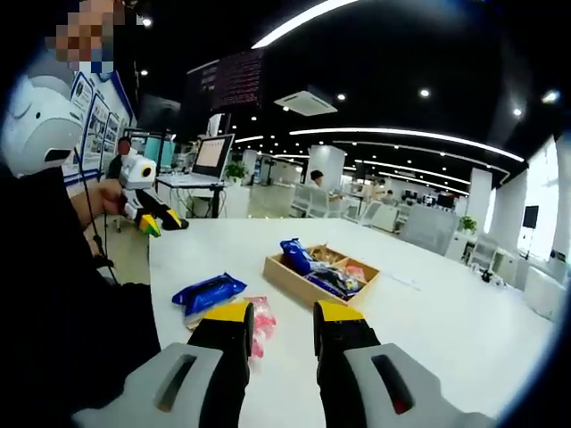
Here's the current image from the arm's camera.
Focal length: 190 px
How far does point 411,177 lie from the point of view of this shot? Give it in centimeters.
470.0 cm
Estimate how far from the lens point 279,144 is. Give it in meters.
5.158 m
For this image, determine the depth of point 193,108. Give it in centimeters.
85.7 cm
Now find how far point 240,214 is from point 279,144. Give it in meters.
3.590 m
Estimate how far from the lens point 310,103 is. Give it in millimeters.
2963 mm
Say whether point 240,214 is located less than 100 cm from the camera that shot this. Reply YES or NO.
NO
